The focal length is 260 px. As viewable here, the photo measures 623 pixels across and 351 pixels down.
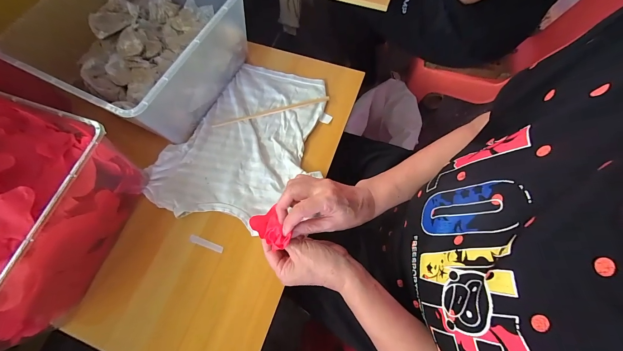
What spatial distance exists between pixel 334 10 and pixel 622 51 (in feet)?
2.311

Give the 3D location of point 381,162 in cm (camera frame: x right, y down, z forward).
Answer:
(13.4, -2.6, 50.0)

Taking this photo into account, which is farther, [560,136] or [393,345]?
[393,345]

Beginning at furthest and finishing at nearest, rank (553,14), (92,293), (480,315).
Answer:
(553,14) → (92,293) → (480,315)

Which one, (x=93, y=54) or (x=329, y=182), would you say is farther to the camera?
(x=93, y=54)

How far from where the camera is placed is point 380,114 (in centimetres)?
88.0

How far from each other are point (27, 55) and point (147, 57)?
0.570ft

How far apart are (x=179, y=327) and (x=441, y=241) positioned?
0.375 meters

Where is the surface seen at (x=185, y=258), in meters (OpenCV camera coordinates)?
(-0.199, 0.131, 0.416)

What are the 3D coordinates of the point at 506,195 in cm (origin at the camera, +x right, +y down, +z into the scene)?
(16.1, 1.6, 21.8)

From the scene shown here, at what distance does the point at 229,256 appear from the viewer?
41.6 cm

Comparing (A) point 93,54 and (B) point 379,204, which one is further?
(A) point 93,54

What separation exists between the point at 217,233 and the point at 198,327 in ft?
0.440

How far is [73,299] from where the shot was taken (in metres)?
0.387

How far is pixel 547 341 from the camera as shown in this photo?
155 mm

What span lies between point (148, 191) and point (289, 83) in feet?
1.077

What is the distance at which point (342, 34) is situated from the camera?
32.49 inches

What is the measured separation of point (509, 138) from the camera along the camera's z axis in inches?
9.17

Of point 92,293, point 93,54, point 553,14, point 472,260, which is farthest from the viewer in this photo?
point 553,14

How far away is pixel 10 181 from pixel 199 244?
25.0 cm

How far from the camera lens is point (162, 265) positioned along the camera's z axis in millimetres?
415

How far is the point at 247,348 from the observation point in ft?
1.202

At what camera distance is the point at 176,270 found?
1.348ft
